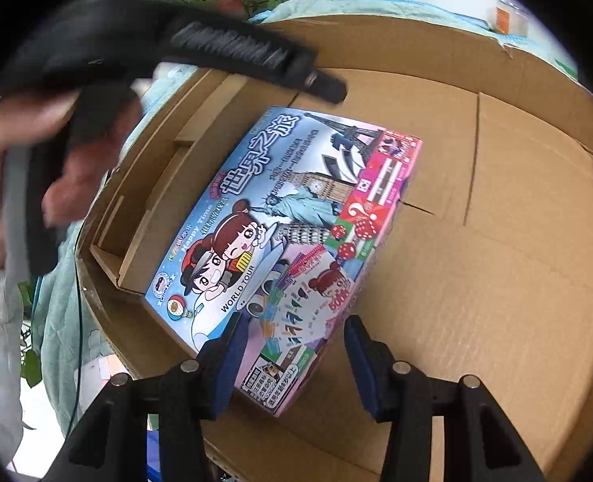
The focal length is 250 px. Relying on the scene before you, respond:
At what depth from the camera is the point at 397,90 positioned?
0.204 m

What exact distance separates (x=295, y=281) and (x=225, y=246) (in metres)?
0.063

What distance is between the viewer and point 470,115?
179mm

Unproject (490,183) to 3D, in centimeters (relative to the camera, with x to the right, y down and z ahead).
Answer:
(15.5, -4.8, 15.0)

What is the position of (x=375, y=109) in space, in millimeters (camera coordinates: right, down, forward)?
(75, -126, 205)

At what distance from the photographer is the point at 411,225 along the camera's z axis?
0.541 feet

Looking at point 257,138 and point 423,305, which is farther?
point 257,138

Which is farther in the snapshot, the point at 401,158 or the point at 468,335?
the point at 401,158

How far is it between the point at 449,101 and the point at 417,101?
0.124 feet

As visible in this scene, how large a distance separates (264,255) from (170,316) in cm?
9.5

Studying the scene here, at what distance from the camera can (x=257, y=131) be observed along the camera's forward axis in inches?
8.44

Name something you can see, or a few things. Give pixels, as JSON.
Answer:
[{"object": "large open cardboard box", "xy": [514, 257]}]

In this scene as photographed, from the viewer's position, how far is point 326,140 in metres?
0.186

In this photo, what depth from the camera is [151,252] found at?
188 millimetres

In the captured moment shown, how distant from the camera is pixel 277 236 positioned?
16.9 centimetres

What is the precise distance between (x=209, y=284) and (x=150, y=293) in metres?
0.068

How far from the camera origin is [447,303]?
0.449 ft

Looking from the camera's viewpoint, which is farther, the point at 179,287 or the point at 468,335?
the point at 179,287
